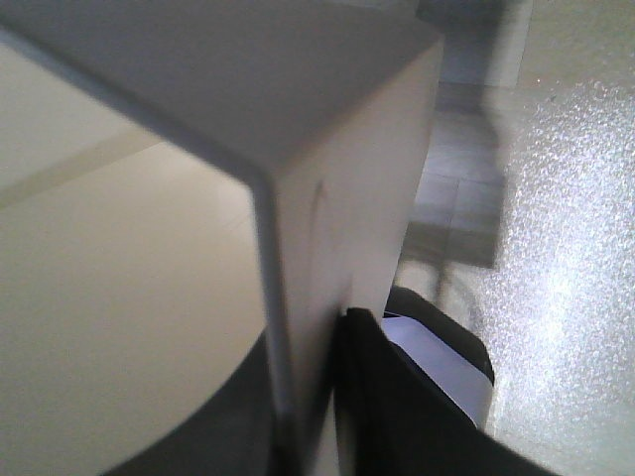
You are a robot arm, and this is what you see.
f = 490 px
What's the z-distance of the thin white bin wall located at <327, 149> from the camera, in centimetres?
9.0 centimeters
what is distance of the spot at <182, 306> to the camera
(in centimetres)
32.9 centimeters
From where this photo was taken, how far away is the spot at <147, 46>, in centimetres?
10.9 centimeters
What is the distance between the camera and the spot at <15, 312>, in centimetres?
26.5 centimeters
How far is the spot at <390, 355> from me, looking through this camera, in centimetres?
10.4 centimeters
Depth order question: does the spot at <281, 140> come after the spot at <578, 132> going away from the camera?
no
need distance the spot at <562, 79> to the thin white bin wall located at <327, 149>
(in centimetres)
66.1 centimeters
